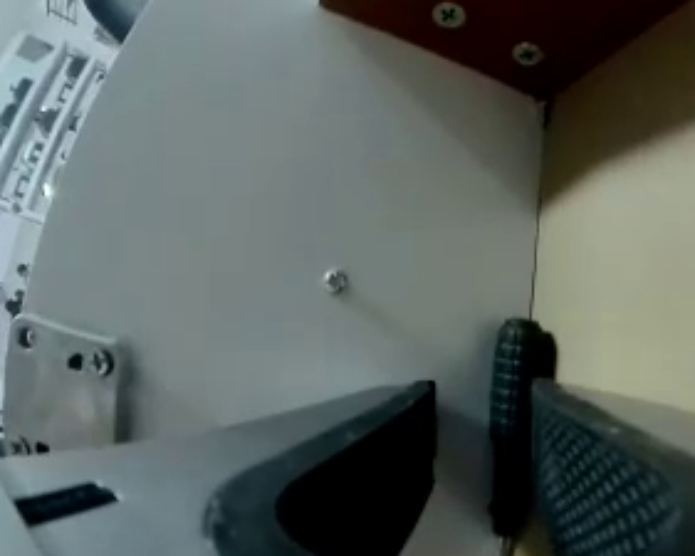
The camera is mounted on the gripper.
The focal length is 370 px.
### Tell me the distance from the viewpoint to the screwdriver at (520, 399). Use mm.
120 millimetres

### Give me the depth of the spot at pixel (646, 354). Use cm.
7.4 centimetres

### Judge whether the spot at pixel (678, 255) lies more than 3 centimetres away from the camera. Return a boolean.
true

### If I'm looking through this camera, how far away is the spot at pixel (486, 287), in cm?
12.0 centimetres

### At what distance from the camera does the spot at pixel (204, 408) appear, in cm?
10.3 centimetres

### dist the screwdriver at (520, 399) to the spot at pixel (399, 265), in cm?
6.3 centimetres

